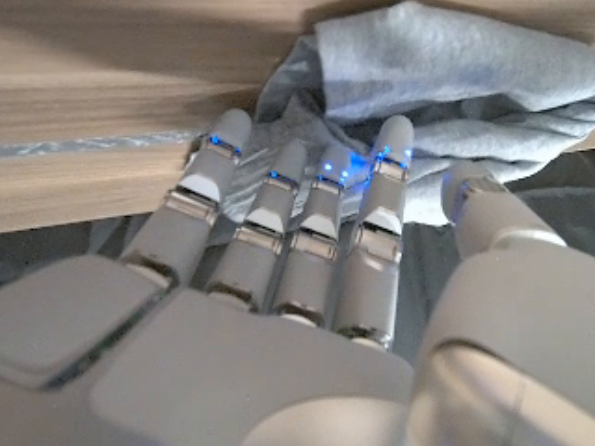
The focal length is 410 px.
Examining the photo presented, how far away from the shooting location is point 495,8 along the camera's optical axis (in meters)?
0.16

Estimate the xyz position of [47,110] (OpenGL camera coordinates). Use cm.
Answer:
(-11.1, 4.7, -19.4)

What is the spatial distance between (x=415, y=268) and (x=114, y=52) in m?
0.51

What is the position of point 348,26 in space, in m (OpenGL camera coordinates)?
(0.018, 0.064, -0.142)

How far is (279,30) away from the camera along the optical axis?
0.15 metres

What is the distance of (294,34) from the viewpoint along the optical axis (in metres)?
0.16

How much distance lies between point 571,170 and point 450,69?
0.71 m

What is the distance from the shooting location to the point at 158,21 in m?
0.14

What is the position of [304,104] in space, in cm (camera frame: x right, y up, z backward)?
(0.3, 4.3, -16.1)

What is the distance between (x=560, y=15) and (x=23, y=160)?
0.967 feet

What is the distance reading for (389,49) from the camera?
0.14 meters

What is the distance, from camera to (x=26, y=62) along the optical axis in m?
0.15

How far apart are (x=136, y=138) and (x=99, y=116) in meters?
0.04

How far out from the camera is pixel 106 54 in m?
0.15

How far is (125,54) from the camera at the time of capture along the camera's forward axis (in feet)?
0.51

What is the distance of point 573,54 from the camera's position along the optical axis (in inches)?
7.16
